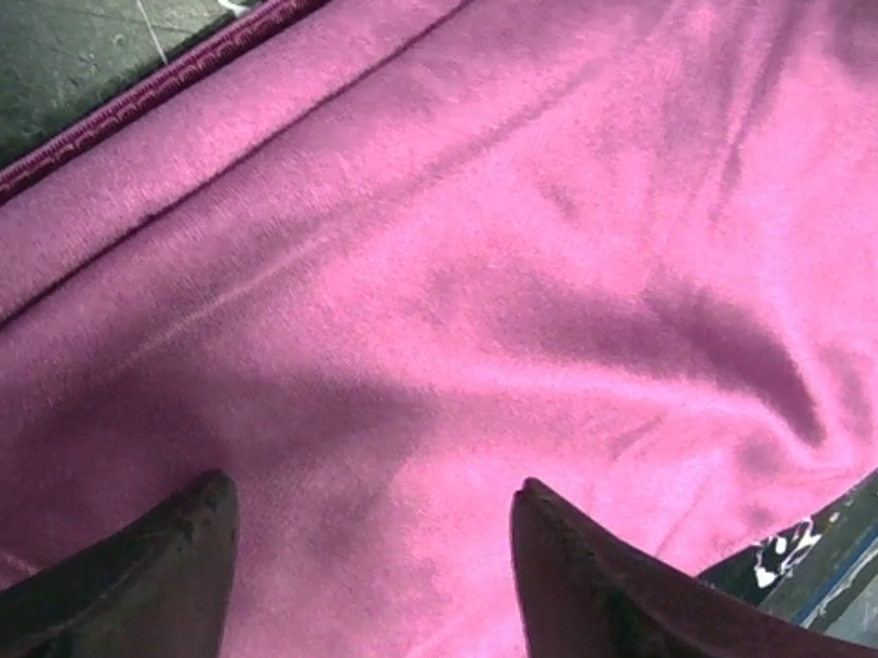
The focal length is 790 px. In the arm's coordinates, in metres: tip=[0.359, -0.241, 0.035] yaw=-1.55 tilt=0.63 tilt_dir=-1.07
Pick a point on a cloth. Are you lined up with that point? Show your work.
Cloth: pixel (462, 246)
Spot straight below the gripper: (321, 434)
Error right in the image ≈ 0.033 m
Error up in the image ≈ 0.033 m
Image right, in the arm's axes = (cos(yaw), sin(yaw)) = (cos(-1.55), sin(-1.55)) = (0.021, -1.000)
Image up, in the arm's axes = (-sin(yaw), cos(yaw)) = (1.000, 0.021)
Move = error right · image right + error up · image up = 0.033 · (0.021, -1.000) + 0.033 · (1.000, 0.021) = (0.034, -0.032) m
New position = tip + move = (0.359, -0.241) + (0.034, -0.032) = (0.393, -0.273) m
Length of the move = √(0.034² + (-0.032)²) = 0.047 m
Lined up (within 0.02 m)? 0.047 ≥ 0.02, so no
